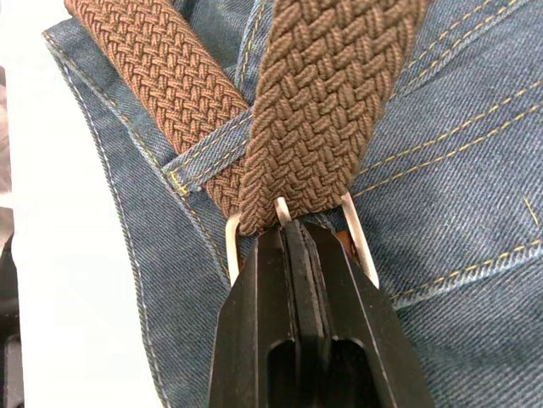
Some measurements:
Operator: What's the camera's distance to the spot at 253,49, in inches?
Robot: about 4.4 in
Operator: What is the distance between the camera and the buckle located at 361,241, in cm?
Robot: about 8.5 cm
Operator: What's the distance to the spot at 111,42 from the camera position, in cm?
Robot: about 11.3 cm
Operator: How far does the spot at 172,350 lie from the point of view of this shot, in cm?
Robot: about 9.4 cm
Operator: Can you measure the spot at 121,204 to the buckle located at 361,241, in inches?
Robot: about 3.2 in
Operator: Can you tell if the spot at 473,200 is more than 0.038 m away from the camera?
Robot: yes
